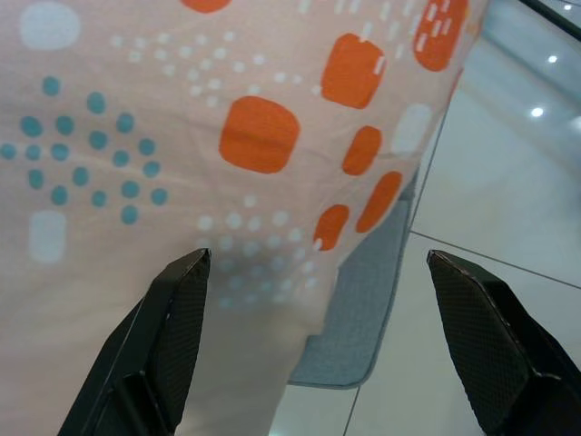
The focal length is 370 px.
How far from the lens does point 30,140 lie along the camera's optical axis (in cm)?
15.5

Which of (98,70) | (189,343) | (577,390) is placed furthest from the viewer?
(98,70)

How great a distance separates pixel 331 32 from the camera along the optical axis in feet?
0.549

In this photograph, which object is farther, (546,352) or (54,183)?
(54,183)

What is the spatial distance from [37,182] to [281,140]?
11.1 centimetres

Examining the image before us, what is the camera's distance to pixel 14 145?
15.4 centimetres

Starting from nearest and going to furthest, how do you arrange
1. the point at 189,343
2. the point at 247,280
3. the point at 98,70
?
1. the point at 189,343
2. the point at 98,70
3. the point at 247,280

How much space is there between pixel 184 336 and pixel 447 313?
72 millimetres

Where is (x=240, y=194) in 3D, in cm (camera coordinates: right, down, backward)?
(-2.5, -0.9, -18.0)

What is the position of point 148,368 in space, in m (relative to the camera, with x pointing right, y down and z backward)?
(-0.027, 0.029, -0.067)

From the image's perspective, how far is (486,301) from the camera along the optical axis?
83 mm

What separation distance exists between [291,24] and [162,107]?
6.8 cm

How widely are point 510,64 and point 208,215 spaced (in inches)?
31.90

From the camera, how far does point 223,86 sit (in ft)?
0.526

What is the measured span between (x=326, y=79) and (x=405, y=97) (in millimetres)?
52

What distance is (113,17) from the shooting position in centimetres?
14.6

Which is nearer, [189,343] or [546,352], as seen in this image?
[546,352]

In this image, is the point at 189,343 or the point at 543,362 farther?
the point at 189,343

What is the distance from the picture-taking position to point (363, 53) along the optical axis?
6.94 inches

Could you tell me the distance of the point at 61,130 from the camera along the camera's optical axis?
0.509ft

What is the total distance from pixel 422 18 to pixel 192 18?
0.117 meters

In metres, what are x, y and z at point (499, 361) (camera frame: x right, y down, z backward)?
(0.044, 0.031, -0.076)

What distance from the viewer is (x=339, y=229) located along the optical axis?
214 mm
